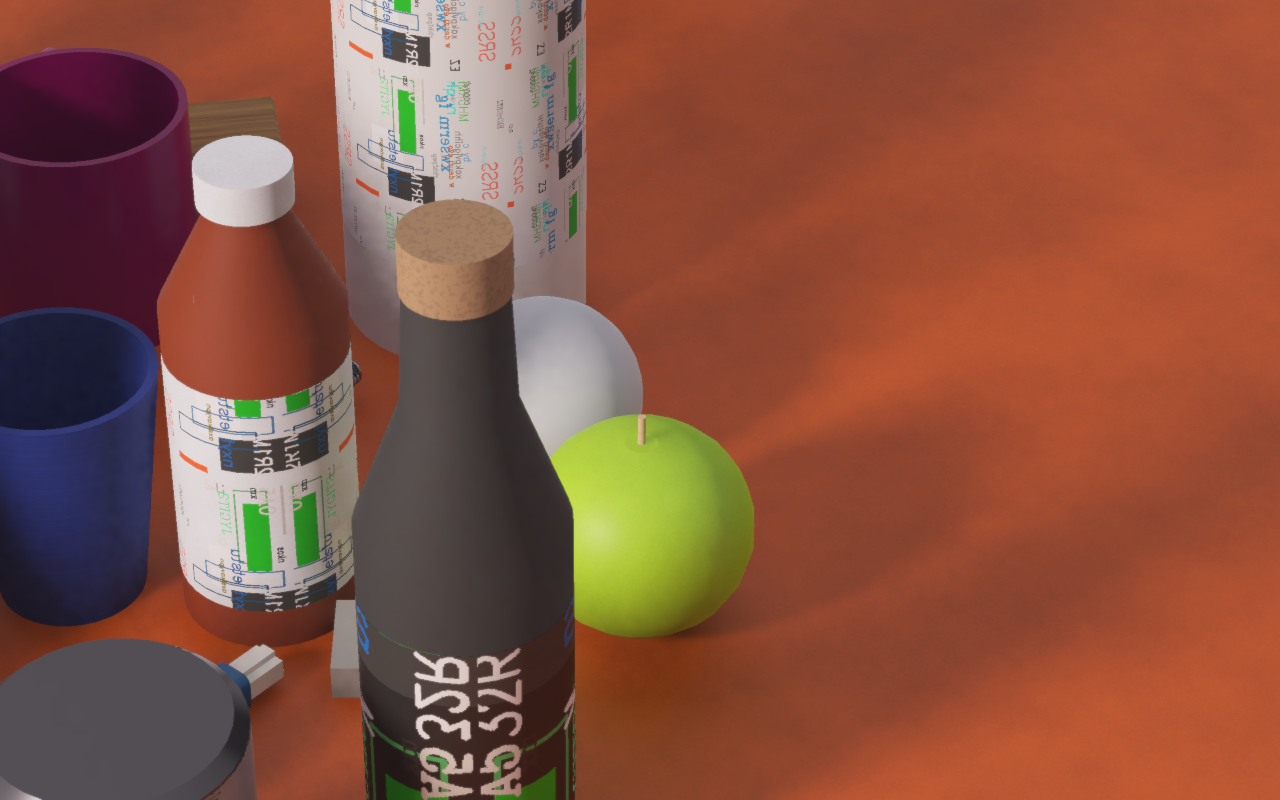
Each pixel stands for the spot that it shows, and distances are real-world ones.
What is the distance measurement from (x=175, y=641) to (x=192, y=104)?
26.9 centimetres

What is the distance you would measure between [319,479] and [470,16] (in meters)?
0.17

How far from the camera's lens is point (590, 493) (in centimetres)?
103.2

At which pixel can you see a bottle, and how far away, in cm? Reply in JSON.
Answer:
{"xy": [258, 406], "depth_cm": 100.7}

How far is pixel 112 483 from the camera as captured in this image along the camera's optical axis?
1038 mm

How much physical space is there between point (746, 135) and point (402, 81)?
22.8 centimetres

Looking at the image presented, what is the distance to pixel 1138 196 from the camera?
1.28m

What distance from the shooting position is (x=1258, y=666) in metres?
1.06

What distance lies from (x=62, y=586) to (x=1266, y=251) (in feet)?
1.56

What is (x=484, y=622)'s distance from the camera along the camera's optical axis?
881 millimetres

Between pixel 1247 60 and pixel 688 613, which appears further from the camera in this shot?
pixel 1247 60

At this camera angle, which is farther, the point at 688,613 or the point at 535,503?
the point at 688,613

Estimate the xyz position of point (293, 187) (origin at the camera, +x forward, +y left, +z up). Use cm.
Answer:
(99.3, 10.3, 6.3)

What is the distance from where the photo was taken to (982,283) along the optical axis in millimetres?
1233

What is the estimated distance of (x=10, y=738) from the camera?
2.843 ft

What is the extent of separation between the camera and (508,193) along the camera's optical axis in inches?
45.22

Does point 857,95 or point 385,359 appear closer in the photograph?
point 385,359

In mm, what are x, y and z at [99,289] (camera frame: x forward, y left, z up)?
(1171, 190, 39)
